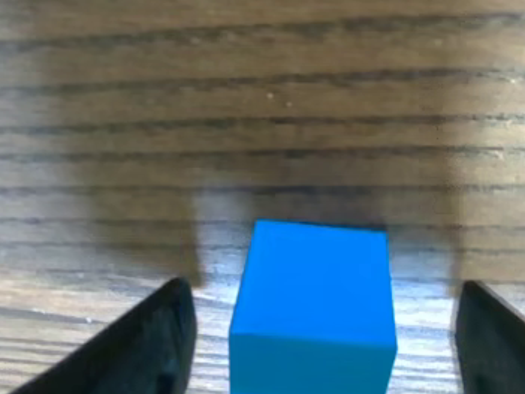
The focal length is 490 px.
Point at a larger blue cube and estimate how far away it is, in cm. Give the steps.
Pixel: (314, 324)
Edges: (234, 319), (394, 319)
Span in the image = 394 - 234 = 160 px
True span ≈ 2.6 cm
Depth = focal length · true span / span in the image = 490 · 2.6 / 160 = 8.0 cm
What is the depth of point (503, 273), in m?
0.10
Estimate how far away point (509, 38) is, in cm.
7.6
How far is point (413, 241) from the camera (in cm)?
9.8
